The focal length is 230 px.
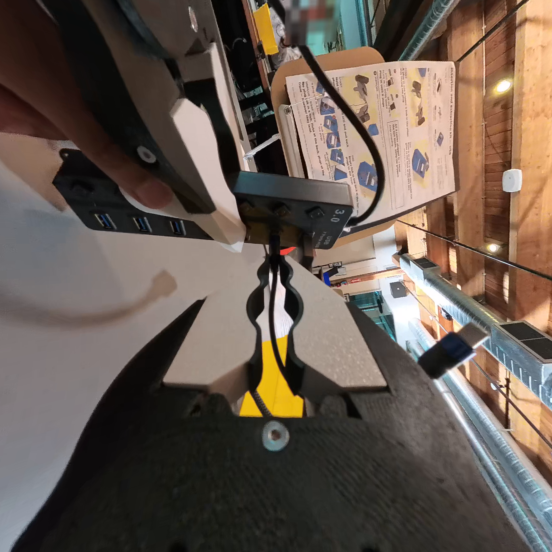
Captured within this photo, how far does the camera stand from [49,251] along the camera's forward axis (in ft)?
0.46

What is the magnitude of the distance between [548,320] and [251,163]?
4519 mm

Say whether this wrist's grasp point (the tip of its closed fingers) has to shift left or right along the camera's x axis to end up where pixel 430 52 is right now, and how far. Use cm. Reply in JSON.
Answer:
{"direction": "right", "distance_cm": 279.0}

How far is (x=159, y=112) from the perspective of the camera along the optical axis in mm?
70

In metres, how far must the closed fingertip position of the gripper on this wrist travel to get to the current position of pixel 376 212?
0.42

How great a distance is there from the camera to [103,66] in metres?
0.06

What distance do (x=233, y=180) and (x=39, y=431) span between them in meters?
0.17

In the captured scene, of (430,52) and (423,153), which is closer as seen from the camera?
(423,153)

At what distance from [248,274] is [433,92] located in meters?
0.57

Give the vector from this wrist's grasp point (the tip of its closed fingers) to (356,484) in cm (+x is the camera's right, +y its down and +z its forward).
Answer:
(1.5, 5.3, -10.9)

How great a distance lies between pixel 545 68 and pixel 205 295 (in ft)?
13.02

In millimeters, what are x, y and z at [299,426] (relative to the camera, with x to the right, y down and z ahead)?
(5, 33, 52)

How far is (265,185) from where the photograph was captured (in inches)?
5.36

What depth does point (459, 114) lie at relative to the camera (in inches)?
136.91

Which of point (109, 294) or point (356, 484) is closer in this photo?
point (356, 484)

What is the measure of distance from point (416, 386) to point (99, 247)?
20.6 cm

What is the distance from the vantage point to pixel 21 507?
4.25 inches

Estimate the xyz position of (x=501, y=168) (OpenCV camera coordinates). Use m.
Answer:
(3.259, -1.556, 3.346)

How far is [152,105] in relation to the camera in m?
0.07

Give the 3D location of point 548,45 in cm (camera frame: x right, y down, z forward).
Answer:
(261.3, -221.3, 222.1)

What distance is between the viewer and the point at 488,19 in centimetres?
302.8

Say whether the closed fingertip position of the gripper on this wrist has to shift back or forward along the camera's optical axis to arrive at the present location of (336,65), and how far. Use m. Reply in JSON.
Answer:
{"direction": "forward", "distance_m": 0.258}

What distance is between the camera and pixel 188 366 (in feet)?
0.22

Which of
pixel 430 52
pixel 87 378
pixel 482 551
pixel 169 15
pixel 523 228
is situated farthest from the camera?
pixel 430 52

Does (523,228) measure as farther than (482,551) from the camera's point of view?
Yes

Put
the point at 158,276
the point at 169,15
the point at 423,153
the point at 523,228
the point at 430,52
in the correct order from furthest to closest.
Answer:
the point at 430,52, the point at 523,228, the point at 423,153, the point at 158,276, the point at 169,15

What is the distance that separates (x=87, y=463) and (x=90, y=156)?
3.84 inches
